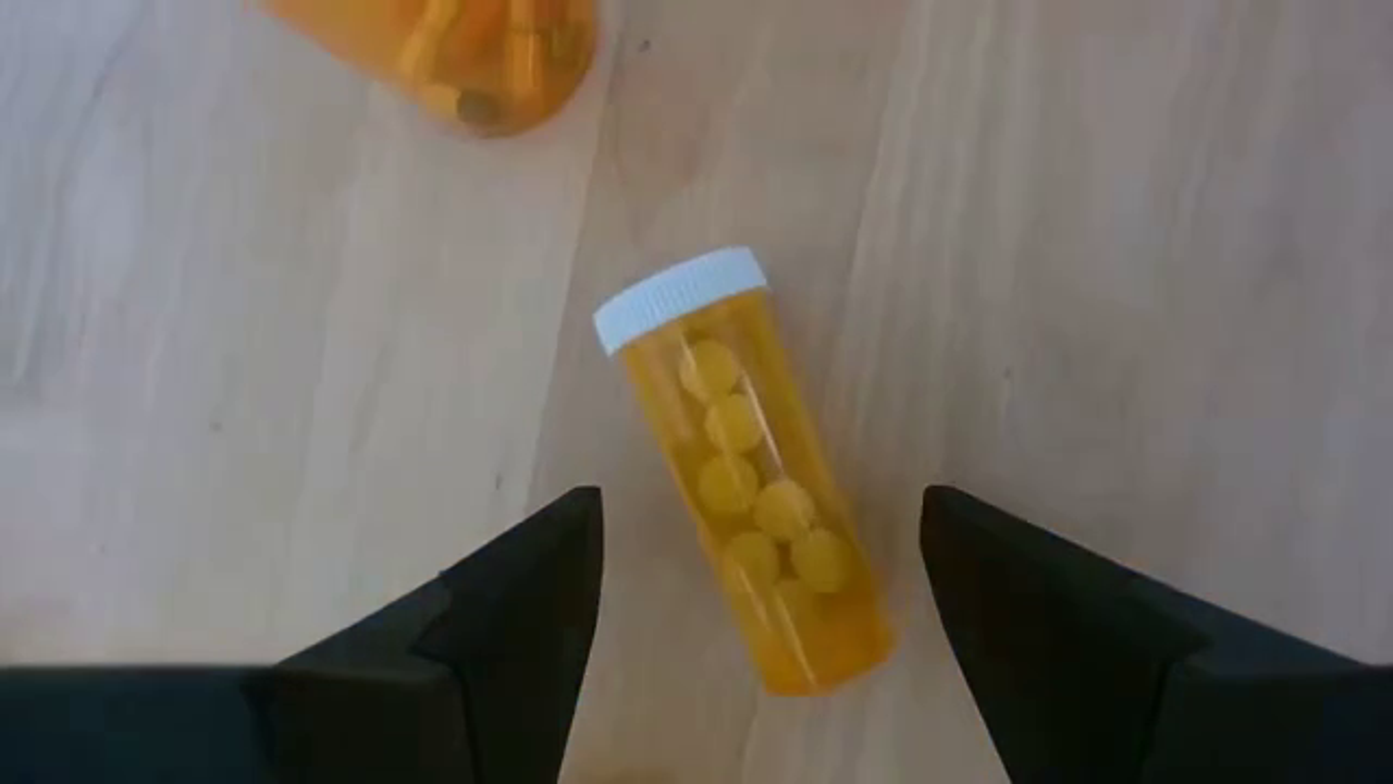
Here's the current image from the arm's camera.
1. Find the true width of the bottle at (684, 325). (in m) Digits only.
0.022
2. How long would the bottle at (684, 325) be if I held it up to a ruler (m)? Digits only.
0.066
3. How far is the white cap at (723, 273) away from the bottle at (684, 325) (m)? Digits only.
0.009
